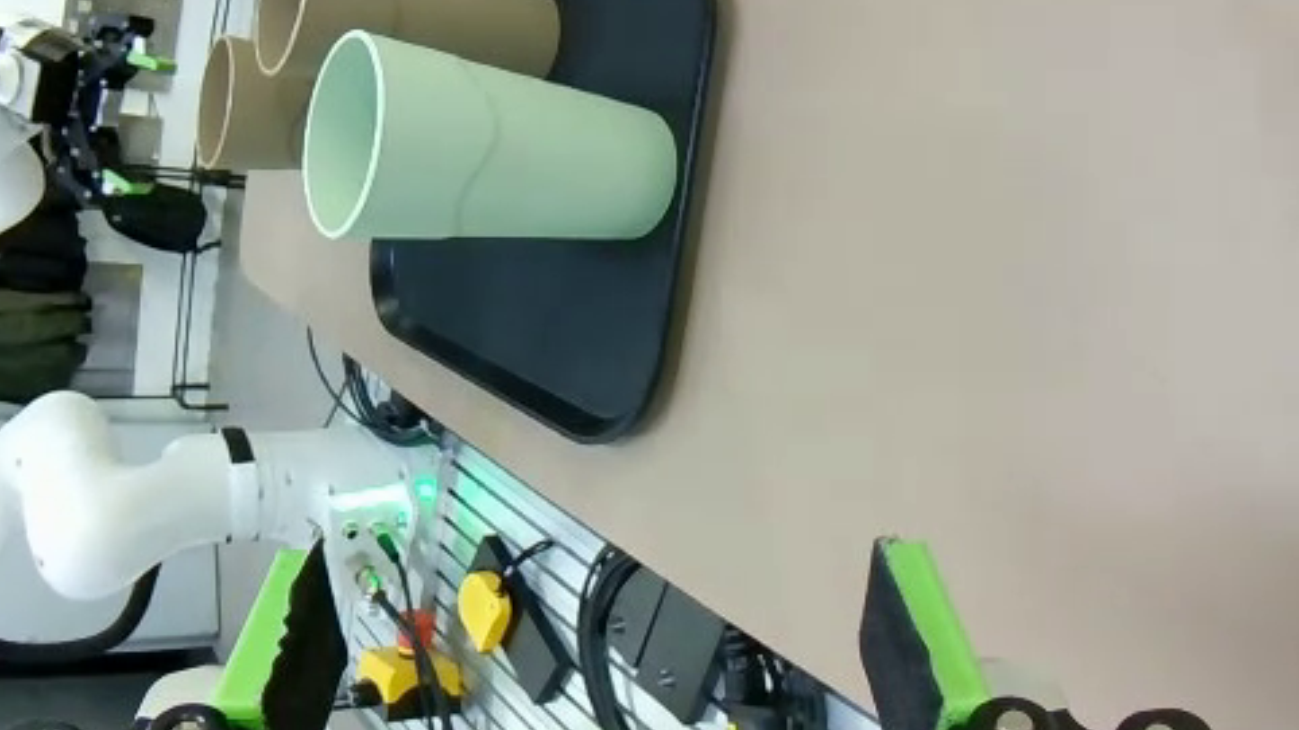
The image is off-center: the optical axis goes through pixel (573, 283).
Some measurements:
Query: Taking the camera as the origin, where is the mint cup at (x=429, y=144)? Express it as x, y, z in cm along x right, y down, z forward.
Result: [-5.6, -5.8, 37.7]
